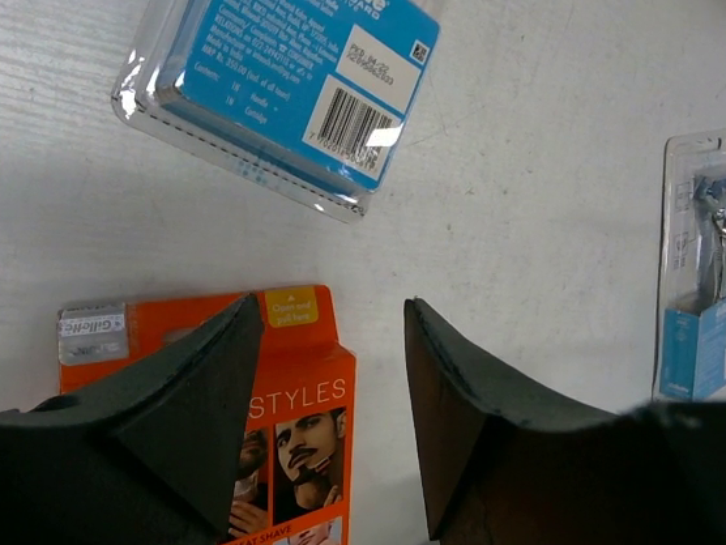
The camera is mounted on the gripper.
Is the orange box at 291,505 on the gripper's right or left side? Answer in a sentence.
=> The side of the gripper that the orange box at 291,505 is on is the left.
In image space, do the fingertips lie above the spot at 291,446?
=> Yes.
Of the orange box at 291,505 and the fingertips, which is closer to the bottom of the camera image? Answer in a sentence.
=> The orange box at 291,505 is closer to the bottom edge than the fingertips.
